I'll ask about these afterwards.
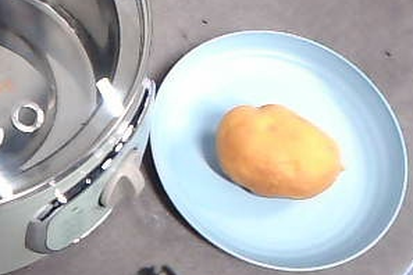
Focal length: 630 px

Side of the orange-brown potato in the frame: right.
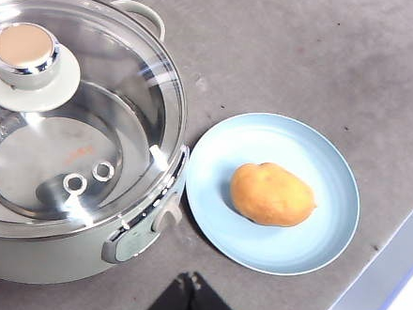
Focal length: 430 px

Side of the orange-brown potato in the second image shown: right.
